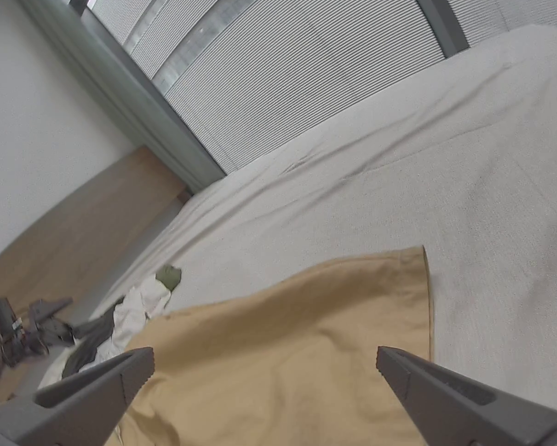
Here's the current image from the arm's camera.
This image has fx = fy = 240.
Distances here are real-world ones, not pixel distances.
How far is the point at (208, 88) to the point at (457, 235)?
approximately 1.392 metres
Which is closer to where the photo was taken from, the point at (394, 141) or the point at (229, 341)?
the point at (229, 341)
Give an estimate of the distance between the point at (229, 341) and the point at (73, 294).
approximately 1.009 metres
